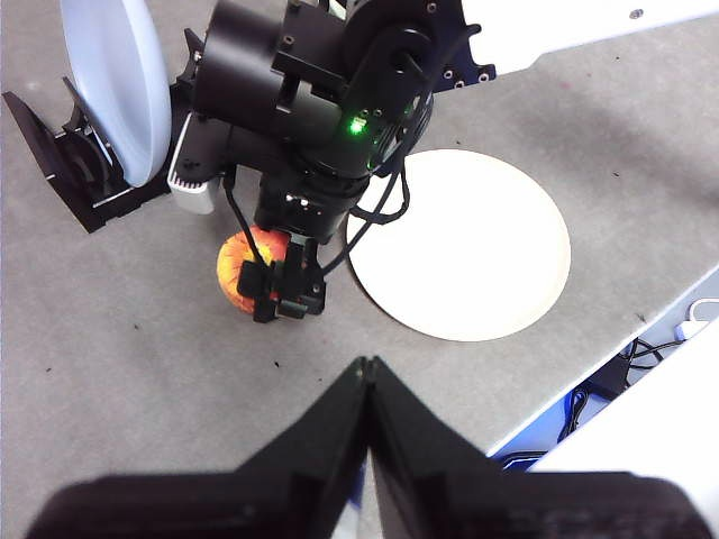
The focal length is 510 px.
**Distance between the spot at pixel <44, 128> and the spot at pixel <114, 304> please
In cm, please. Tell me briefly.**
Approximately 18.7 cm.

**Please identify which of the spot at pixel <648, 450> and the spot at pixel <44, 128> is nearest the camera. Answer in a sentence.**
It looks like the spot at pixel <648, 450> is nearer.

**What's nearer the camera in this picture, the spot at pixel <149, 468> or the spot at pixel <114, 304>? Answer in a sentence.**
The spot at pixel <149, 468> is closer to the camera.

